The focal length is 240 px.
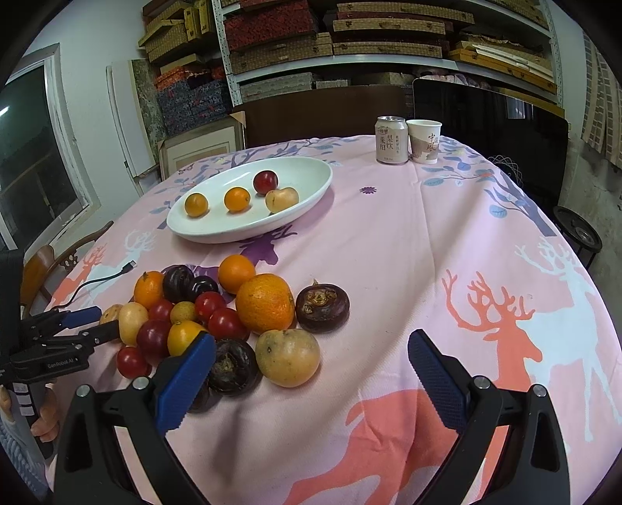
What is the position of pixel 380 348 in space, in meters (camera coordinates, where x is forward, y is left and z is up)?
(0.160, -0.049, -0.059)

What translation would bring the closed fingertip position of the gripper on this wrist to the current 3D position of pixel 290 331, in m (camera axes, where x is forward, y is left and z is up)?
(0.014, 0.015, -0.004)

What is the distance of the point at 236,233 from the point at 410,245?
185mm

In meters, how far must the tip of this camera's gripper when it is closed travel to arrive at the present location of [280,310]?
0.04

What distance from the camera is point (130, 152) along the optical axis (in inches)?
40.47

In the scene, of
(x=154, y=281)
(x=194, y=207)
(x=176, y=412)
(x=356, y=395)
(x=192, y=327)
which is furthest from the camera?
(x=194, y=207)

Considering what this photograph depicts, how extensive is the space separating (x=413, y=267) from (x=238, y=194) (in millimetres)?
242

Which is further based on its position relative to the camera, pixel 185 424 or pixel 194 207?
pixel 194 207

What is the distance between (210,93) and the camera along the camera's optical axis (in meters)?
1.06

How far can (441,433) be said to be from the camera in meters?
0.10

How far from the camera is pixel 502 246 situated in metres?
0.21

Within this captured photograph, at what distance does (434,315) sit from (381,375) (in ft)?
0.21

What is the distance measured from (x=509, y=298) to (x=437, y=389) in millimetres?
157

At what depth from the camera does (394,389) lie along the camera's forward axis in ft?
0.42

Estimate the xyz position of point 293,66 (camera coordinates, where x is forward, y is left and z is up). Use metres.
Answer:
(0.871, 0.094, 0.982)

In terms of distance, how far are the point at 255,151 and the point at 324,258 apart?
0.49m

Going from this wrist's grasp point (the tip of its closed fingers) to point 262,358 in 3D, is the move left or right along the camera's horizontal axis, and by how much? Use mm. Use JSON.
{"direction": "left", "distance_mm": 32}

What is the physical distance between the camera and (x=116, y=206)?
1029 millimetres

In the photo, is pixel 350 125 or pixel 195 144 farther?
pixel 195 144

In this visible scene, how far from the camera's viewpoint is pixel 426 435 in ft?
0.35

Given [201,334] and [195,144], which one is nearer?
[201,334]

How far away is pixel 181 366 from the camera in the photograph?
7.7 cm

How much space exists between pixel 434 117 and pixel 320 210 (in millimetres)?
944

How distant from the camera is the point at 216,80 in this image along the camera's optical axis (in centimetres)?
100.3

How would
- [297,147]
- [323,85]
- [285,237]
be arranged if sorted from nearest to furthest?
[285,237]
[297,147]
[323,85]

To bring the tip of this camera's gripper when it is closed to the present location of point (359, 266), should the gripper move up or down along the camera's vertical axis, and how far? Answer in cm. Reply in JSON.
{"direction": "up", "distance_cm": 3.6}

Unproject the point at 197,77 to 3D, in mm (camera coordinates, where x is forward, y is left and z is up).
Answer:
(1062, 755, 1236)
